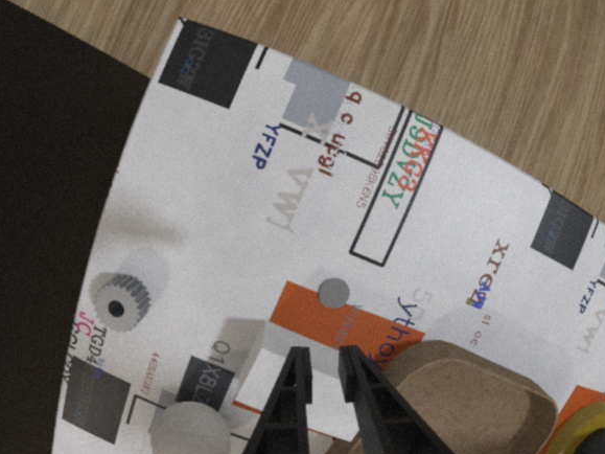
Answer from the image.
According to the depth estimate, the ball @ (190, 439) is 22 cm from the camera.
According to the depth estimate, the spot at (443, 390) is 28 cm from the camera.
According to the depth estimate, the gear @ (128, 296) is 23 cm from the camera.
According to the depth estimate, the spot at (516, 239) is 26 cm from the camera.
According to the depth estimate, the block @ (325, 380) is 23 cm from the camera.
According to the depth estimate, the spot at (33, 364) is 91 cm from the camera.
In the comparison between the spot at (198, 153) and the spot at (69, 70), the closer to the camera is the spot at (198, 153).
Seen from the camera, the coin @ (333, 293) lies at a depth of 26 cm.
